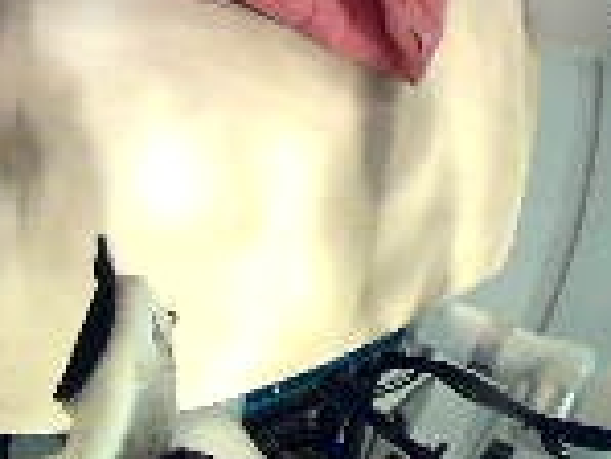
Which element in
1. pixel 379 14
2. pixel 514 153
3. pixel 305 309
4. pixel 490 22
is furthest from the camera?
pixel 514 153

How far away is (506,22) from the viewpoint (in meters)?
0.41

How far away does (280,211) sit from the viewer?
0.728 ft

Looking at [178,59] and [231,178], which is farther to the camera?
[231,178]

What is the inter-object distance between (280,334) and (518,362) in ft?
1.31

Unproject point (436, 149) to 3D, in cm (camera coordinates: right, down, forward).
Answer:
(15.5, -8.9, 34.0)

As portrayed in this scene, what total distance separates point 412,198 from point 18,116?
0.34 meters

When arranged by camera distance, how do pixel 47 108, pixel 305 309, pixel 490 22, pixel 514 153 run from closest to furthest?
pixel 47 108 → pixel 305 309 → pixel 490 22 → pixel 514 153

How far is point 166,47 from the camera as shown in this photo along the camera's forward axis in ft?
0.44

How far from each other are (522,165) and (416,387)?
1.02 m

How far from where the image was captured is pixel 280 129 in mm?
198

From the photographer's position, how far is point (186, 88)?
0.15m

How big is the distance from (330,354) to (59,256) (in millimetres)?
274

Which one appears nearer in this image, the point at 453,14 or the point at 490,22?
the point at 453,14

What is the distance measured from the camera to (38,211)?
0.404 feet

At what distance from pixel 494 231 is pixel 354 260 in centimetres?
45.8

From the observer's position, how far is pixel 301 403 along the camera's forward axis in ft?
1.38

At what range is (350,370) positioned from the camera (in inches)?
18.24

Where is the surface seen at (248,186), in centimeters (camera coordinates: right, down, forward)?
(-3.7, -2.7, 19.8)

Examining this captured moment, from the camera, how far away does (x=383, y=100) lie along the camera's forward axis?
0.835 ft

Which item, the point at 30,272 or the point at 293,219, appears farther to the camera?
the point at 293,219

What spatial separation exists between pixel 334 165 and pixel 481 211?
1.280 ft

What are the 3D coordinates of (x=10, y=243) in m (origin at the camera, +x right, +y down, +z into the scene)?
(-0.148, 0.015, 0.118)
